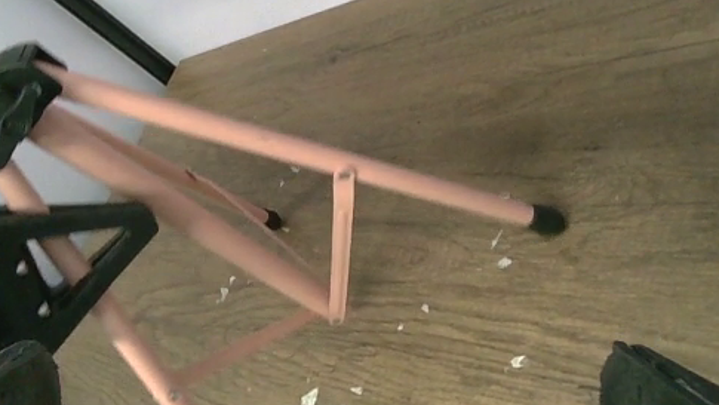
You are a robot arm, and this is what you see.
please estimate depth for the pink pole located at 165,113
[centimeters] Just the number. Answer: 27.9
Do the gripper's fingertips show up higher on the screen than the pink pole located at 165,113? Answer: no
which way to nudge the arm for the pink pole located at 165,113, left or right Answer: left
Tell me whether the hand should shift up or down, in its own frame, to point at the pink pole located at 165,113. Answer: down
